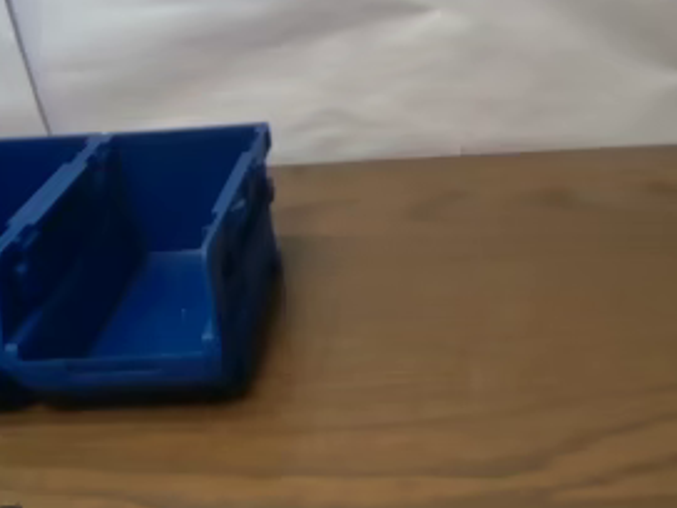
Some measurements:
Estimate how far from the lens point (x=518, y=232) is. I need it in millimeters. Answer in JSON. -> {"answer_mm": 503}
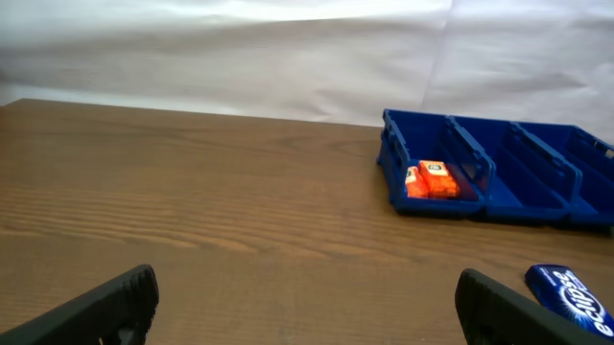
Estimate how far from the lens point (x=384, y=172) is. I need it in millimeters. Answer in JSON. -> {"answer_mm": 474}
